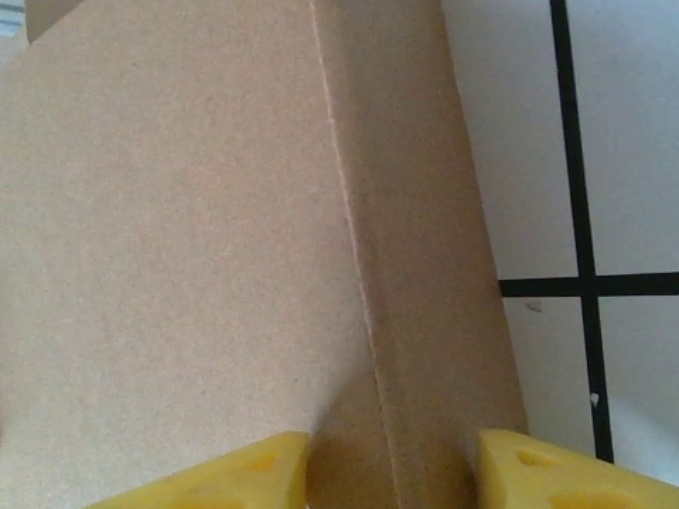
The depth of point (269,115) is ten centimetres.
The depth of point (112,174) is thirteen centimetres.
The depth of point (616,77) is ten centimetres.
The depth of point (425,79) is twelve centimetres.
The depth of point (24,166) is fifteen centimetres.
